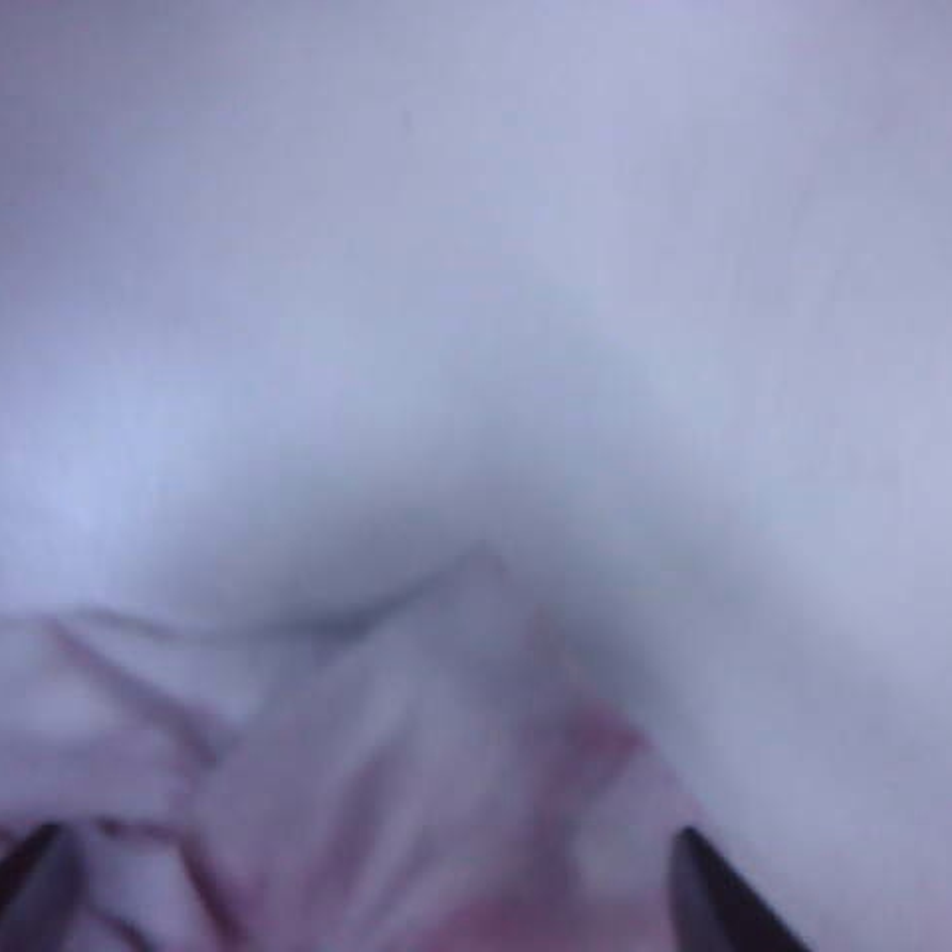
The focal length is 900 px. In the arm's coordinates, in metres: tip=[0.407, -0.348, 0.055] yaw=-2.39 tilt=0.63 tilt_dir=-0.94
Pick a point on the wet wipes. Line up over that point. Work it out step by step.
Wet wipes: pixel (340, 784)
Where the gripper would land: (367, 796)
Error right in the picture ~ -0.004 m
Error up in the picture ~ 0.001 m
Picture right, in the arm's axes = (cos(yaw), sin(yaw)) = (cos(-2.39), sin(-2.39)) = (-0.731, -0.683)
Picture up, in the arm's axes = (-sin(yaw), cos(yaw)) = (0.683, -0.731)
Move = error right * picture right + error up * picture up = -0.004 * (-0.731, -0.683) + 0.001 * (0.683, -0.731) = (0.004, 0.002) m
New position = tip + move = (0.407, -0.348) + (0.004, 0.002) = (0.411, -0.346) m
Length of the move = sqrt(0.004**2 + 0.002**2) = 0.004 m
Lined up to begin with (within 0.02 m)? 0.004 < 0.02, so yes
